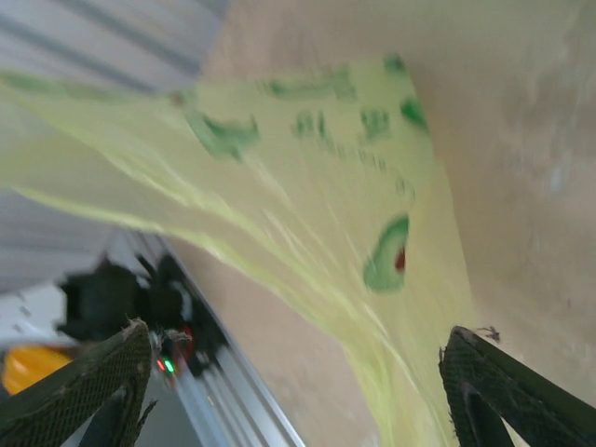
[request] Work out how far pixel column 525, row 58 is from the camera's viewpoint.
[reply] 10.8 inches
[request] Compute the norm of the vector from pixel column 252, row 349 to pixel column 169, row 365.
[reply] 6.4 inches
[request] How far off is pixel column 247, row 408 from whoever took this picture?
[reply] 15.8 inches
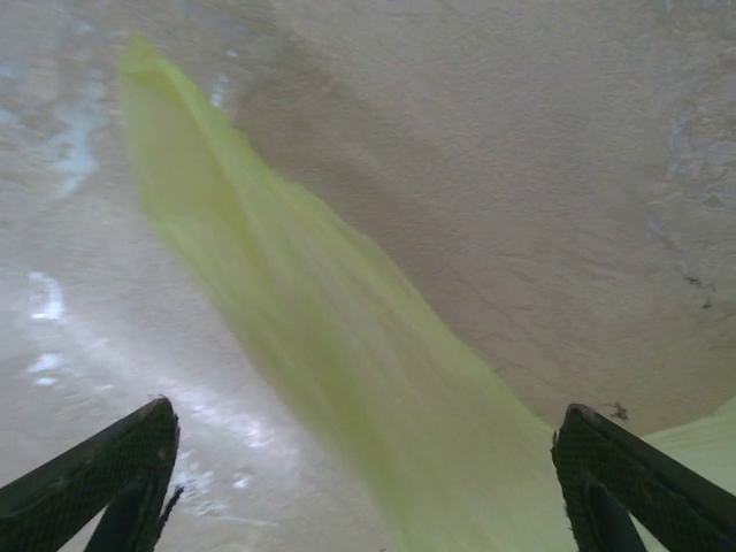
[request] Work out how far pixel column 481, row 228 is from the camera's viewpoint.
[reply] 5.4 inches
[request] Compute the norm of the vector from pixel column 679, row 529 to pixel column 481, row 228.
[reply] 3.6 inches
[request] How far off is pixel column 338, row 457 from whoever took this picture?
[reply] 5.9 inches
